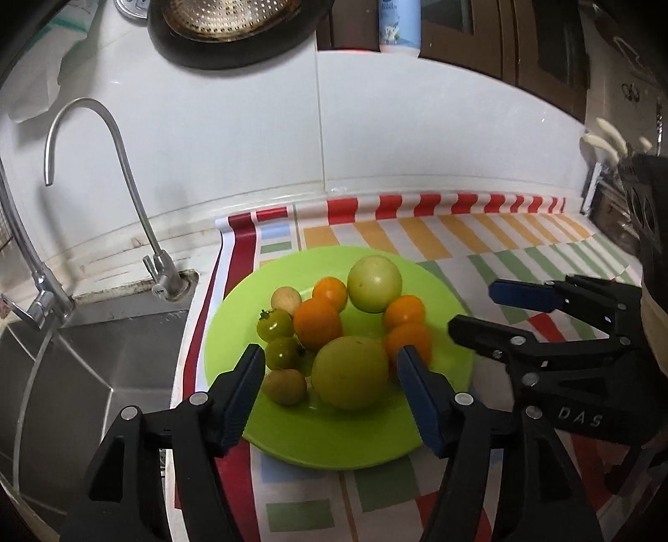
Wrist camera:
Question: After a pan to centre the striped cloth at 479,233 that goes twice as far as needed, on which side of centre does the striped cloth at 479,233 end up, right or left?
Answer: Left.

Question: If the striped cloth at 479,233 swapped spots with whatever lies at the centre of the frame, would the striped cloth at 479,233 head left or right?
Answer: Left.

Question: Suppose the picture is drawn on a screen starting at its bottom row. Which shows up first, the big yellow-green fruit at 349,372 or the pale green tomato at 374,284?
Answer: The big yellow-green fruit.

